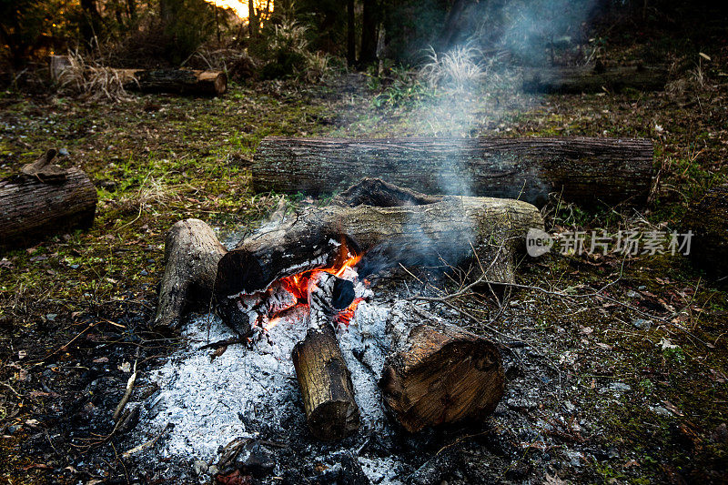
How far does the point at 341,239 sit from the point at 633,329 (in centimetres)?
241

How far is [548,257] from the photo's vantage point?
4.11 m

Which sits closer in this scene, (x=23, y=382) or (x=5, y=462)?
(x=5, y=462)

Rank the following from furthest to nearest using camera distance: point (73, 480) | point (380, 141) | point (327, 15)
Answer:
1. point (327, 15)
2. point (380, 141)
3. point (73, 480)

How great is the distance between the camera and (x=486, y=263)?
364 centimetres

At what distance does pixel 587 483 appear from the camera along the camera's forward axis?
6.95 ft

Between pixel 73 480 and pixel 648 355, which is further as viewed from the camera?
pixel 648 355

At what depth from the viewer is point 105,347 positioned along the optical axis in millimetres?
2912

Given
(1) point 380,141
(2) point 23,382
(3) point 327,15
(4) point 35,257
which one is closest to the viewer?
(2) point 23,382

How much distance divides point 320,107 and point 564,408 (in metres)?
7.04

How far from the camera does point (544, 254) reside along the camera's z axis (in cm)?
414

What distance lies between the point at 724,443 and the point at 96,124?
8689mm

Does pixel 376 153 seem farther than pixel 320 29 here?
No

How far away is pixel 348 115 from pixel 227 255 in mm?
5650

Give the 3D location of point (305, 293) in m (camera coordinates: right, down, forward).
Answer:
(-0.43, 0.37, 3.00)

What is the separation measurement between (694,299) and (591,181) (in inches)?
64.3

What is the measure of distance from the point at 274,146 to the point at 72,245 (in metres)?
2.39

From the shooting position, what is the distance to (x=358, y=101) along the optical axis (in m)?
8.42

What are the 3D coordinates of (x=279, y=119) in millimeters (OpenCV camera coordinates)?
(-1557, -2273, 7551)

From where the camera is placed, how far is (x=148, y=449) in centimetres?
223

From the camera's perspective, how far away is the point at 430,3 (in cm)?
950

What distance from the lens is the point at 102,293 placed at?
11.4 feet

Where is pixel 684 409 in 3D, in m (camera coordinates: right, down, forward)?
(1.98, 1.03, 2.52)
